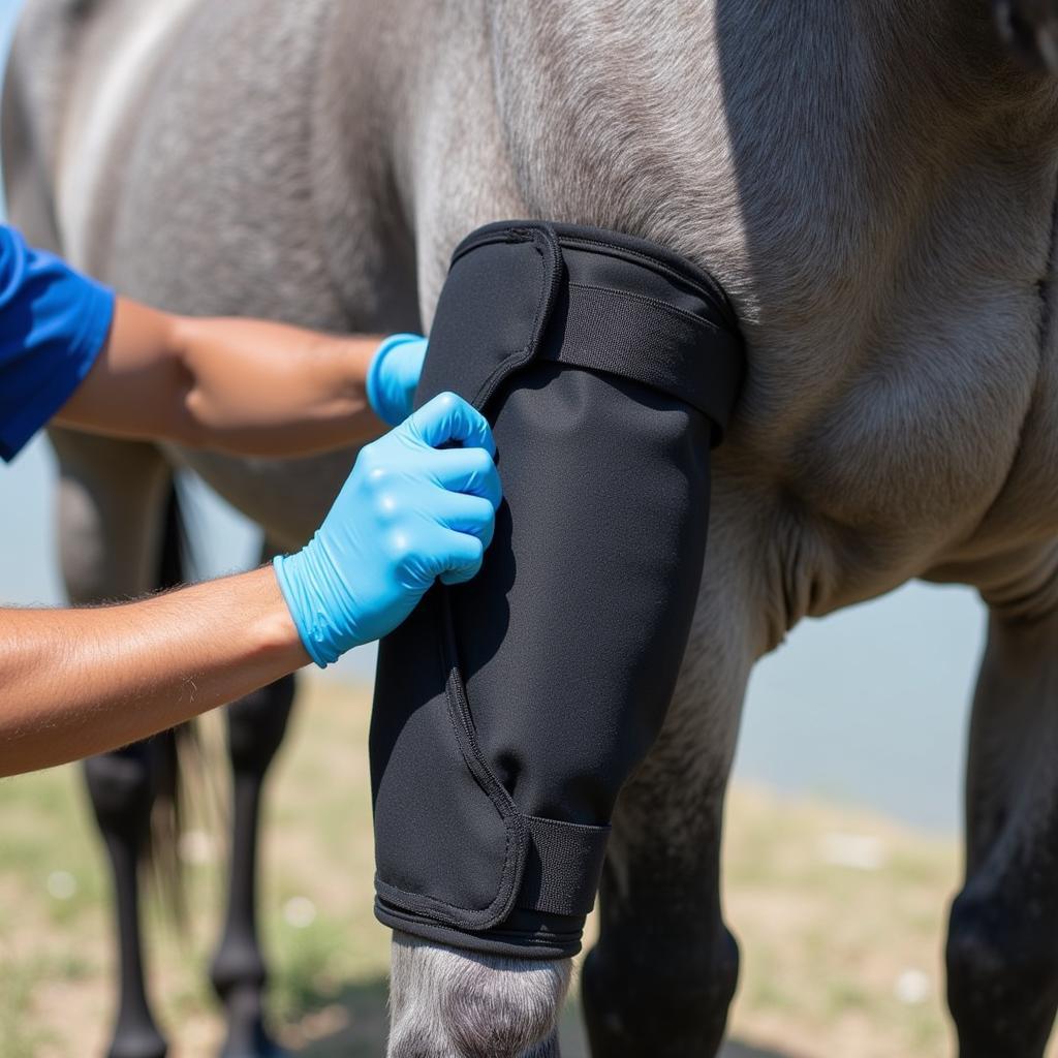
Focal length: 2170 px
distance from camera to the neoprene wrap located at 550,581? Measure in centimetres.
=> 104.6 cm.
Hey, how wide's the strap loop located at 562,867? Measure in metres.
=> 0.045 m.
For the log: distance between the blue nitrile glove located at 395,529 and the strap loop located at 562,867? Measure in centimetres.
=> 18.4 cm.
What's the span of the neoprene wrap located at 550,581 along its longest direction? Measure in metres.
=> 0.353 m.
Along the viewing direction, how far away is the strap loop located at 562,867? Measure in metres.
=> 1.048 m.
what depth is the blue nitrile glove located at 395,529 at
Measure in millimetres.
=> 1072 mm.
